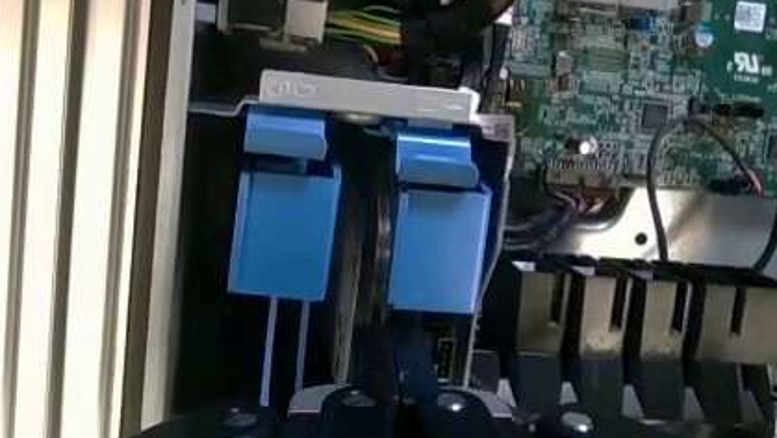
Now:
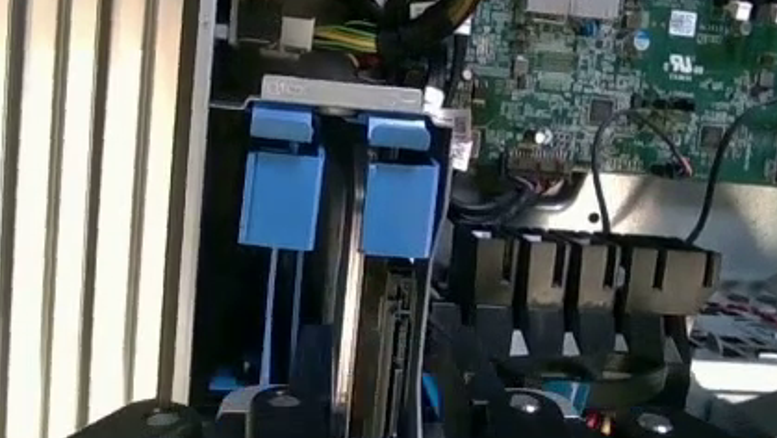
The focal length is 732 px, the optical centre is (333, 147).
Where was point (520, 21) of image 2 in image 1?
[563, 11]
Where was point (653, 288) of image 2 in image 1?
[730, 332]
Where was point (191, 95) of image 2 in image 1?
[164, 95]
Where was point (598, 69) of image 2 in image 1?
[651, 69]
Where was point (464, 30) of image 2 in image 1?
[505, 19]
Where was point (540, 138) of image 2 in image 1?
[585, 148]
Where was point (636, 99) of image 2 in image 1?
[695, 103]
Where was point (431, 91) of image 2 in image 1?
[464, 93]
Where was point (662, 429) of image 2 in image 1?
on the gripper
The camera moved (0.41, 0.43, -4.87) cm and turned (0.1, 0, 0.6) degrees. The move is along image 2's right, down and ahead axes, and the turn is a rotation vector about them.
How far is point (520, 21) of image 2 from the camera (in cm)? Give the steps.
Same point in image 1: (563, 11)
Lens distortion: small
Without the rotation = (563, 11) rotated by (-0.1, 0, -0.6) degrees = (561, 10)
Parallax in x = 561 − 520 = 41 px
Pixels from centre = 561 − 333 = 228 px
Depth = (focal length × move right − pixels from centre × move ahead) / parallax = (732 × 0.41 − 228 × (-4.87)) / 41 = (300.12 − (-1110.36)) / 41 = 1410.48 / 41 = 34.4 cm
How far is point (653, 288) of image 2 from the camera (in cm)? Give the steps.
Same point in image 1: (730, 332)
Lens distortion: small
Without the rotation = (730, 332) rotated by (-0.1, 0, -0.6) degrees = (732, 329)
Parallax in x = 732 − 653 = 79 px
Pixels from centre = 732 − 333 = 399 px
Depth = (focal length × move right − pixels from centre × move ahead) / parallax = (732 × 0.41 − 399 × (-4.87)) / 79 = (300.12 − (-1943.13)) / 79 = 2243.25 / 79 = 28.4 cm
